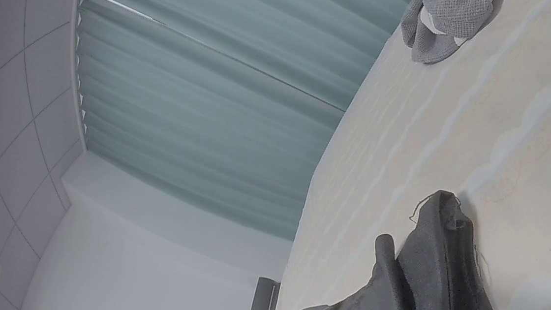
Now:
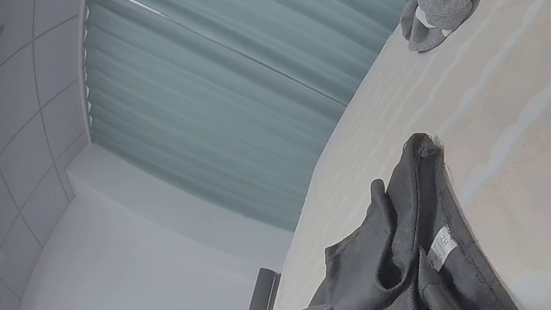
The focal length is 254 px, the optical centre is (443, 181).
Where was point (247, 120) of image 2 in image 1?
[243, 127]
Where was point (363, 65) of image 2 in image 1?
[361, 68]
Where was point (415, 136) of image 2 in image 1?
[440, 194]
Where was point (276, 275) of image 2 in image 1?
[276, 284]
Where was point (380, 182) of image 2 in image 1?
[387, 240]
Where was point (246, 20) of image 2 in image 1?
[239, 25]
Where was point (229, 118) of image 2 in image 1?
[224, 126]
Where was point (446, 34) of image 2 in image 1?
[459, 43]
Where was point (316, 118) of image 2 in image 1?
[313, 125]
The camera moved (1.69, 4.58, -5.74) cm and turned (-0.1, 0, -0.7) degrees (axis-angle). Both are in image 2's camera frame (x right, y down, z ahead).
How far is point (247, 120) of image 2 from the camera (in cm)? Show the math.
Same point in image 1: (243, 127)
Lens distortion: too large to triangulate
Depth by eye ≈ 157.0 cm
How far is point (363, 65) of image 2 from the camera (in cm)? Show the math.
Same point in image 1: (361, 68)
Lens distortion: too large to triangulate
Depth by eye ≈ 150.3 cm
